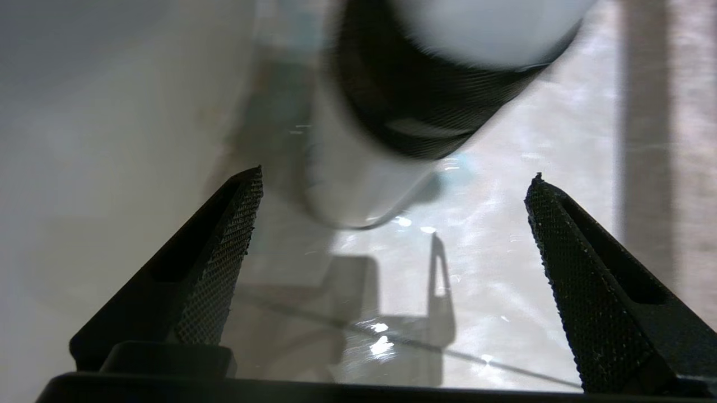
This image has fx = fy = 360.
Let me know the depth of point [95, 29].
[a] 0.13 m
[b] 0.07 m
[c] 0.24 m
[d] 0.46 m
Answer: c
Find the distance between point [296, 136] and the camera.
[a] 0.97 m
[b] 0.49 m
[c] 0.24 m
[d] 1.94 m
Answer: c
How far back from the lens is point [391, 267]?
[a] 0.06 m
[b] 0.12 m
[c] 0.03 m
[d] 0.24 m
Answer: d
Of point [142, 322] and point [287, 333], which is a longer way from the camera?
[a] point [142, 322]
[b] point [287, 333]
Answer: b
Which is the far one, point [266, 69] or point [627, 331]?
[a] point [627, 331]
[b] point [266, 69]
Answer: b
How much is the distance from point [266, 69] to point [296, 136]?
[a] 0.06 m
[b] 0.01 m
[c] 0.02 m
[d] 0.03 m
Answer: a
